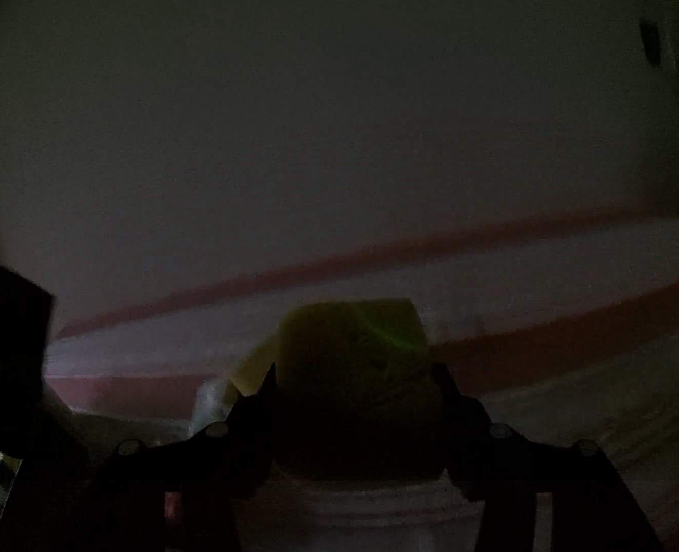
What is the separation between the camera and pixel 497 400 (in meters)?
0.208

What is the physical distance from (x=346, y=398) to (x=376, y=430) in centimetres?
1.4

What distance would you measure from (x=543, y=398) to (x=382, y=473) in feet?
0.612

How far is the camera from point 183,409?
1.014ft

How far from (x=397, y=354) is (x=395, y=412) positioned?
0.064ft

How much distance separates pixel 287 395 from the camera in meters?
0.095

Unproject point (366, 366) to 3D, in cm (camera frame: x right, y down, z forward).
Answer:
(0.9, 2.9, 9.8)

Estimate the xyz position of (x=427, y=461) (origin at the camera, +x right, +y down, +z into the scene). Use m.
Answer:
(0.026, 0.056, 0.080)

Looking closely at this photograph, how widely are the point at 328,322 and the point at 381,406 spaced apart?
3.4 centimetres

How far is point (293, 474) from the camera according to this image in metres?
0.084

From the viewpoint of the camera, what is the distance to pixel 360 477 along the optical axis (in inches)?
3.17

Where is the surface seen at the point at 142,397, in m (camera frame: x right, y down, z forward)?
(-0.271, 0.164, 0.346)

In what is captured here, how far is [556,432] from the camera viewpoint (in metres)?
0.163

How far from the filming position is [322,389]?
9.5cm

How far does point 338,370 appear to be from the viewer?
0.321ft

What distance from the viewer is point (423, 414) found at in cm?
8.8
